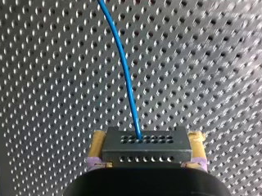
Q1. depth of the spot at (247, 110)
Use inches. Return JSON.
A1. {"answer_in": 13.8}

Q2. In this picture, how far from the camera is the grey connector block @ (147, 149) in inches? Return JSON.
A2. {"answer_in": 4.3}

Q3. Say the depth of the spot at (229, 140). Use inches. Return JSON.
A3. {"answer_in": 14.6}

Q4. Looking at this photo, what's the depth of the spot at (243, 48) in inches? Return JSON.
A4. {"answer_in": 12.6}

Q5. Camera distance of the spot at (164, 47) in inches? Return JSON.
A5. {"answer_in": 13.4}

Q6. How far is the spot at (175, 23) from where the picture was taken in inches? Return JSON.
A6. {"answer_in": 12.8}

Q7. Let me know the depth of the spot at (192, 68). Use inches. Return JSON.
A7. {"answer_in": 13.6}

